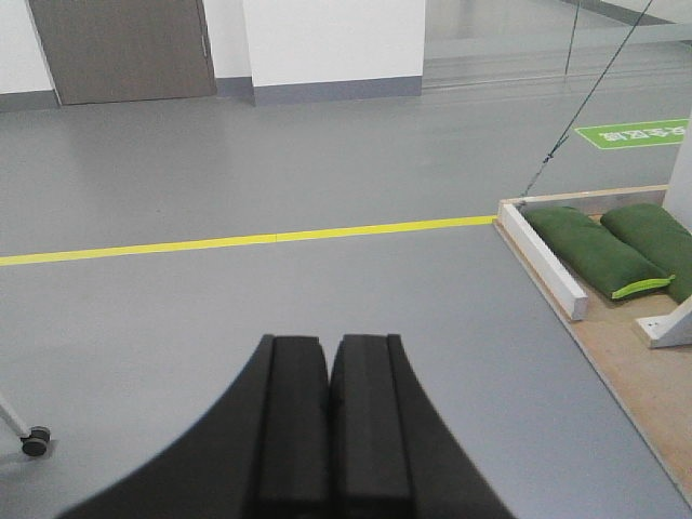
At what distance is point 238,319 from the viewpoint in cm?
147.6

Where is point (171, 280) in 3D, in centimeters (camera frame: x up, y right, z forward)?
(-13.7, -49.6, 165.0)

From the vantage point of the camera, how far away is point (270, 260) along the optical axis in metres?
1.72

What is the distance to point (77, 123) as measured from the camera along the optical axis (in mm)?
2915

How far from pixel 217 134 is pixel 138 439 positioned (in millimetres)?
1786

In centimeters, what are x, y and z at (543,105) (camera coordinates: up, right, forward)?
(67.6, 108.5, 278.5)

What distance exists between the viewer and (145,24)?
2980 mm

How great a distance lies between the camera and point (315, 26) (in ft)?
9.26

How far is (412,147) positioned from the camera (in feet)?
7.92

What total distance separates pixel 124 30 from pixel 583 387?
287.8 centimetres

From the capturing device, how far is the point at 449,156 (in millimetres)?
2313

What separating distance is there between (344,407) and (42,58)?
3.51 metres

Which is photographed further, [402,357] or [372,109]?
[372,109]

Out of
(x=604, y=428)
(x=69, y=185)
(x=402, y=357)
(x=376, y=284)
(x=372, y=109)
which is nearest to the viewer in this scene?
(x=402, y=357)

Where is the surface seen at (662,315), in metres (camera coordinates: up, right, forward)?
(-0.203, 0.845, 1.388)

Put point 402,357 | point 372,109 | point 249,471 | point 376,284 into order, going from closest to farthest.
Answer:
1. point 249,471
2. point 402,357
3. point 376,284
4. point 372,109

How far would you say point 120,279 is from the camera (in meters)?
1.67

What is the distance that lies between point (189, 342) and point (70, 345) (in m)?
0.32

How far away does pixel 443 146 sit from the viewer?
2.41 meters

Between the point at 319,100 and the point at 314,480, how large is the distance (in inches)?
119.60

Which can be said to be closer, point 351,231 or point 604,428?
point 604,428

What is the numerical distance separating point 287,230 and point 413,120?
1150 millimetres
